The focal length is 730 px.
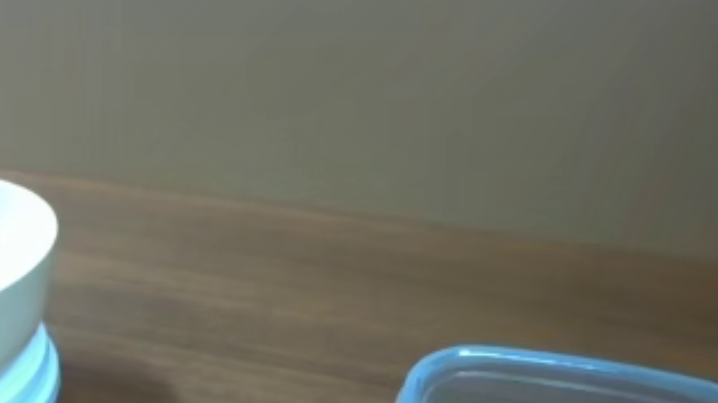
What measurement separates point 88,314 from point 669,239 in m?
0.45

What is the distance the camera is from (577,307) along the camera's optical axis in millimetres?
533

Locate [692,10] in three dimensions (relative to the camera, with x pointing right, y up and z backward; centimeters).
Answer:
(23.3, 13.5, -54.9)

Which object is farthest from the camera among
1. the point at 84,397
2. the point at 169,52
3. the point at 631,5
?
the point at 169,52

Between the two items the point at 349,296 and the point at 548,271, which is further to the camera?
the point at 548,271

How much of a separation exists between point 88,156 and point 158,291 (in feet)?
0.72

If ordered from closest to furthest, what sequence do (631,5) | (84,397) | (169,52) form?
(84,397), (631,5), (169,52)

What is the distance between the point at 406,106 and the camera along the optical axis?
0.60 meters

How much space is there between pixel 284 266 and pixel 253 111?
147 millimetres

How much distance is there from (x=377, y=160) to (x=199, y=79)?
0.541ft

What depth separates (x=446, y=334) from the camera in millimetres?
484

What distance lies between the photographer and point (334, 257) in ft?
1.85

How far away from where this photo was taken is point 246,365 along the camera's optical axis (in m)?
0.43

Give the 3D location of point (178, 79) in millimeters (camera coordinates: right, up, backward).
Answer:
(-155, 104, -612)

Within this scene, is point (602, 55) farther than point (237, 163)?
No

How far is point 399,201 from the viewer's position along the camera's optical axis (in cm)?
63.2

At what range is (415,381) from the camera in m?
0.31

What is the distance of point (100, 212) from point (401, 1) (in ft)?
0.98

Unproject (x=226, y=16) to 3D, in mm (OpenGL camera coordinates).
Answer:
(-109, 150, -587)

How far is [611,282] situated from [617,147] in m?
0.11

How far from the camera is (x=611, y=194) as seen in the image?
609mm

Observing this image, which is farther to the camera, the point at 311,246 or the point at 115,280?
the point at 311,246

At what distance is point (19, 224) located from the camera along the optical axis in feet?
1.22
